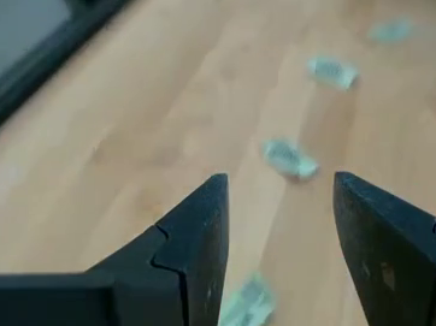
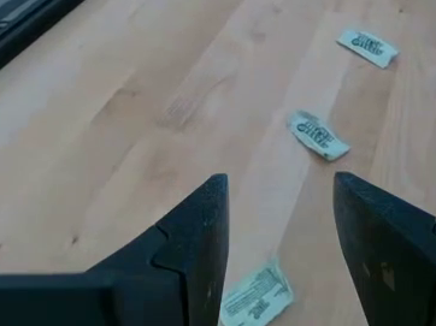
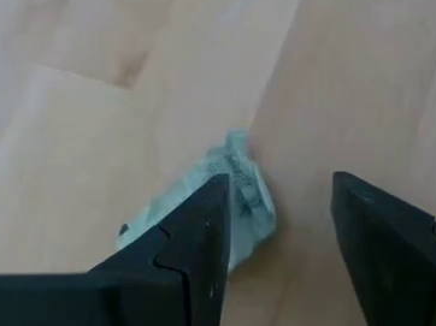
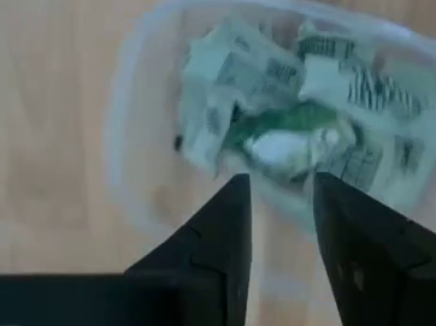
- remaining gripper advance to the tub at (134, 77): 2.9 in
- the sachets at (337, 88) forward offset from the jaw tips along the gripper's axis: 1.6 in
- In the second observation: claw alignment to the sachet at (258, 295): Left 0.0 in and down 5.6 in
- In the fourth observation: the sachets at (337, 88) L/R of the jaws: Right
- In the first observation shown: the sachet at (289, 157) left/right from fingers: Right 1.3 in
